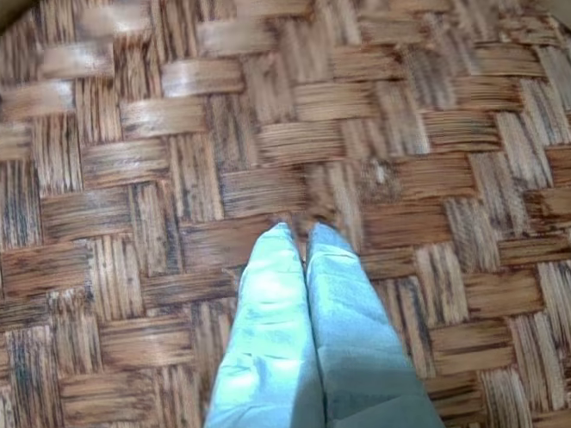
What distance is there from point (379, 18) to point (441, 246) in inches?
2.95

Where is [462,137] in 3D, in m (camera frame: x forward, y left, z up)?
(0.169, -0.052, 0.022)

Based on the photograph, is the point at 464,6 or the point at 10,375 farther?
the point at 464,6

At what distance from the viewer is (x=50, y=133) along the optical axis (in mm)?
156

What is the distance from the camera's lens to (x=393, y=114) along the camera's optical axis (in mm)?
168

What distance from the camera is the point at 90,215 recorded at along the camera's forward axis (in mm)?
147

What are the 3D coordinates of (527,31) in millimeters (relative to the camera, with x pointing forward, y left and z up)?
(189, -78, 59)

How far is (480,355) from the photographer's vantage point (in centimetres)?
14.9

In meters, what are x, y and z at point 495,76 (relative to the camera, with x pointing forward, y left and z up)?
(0.179, -0.065, 0.042)

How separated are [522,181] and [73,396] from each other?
0.452ft

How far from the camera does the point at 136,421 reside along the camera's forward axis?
0.132m

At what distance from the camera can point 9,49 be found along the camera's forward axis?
0.542 feet

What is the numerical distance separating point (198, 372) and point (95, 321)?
30 mm

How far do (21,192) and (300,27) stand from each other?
95 mm

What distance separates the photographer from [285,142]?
16.0 cm

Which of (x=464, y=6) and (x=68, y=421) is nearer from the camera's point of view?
(x=68, y=421)

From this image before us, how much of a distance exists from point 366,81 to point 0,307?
12.1 centimetres

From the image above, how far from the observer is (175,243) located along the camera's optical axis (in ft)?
0.482

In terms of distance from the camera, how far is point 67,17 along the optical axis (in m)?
0.170

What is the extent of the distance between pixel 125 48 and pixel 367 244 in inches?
3.61
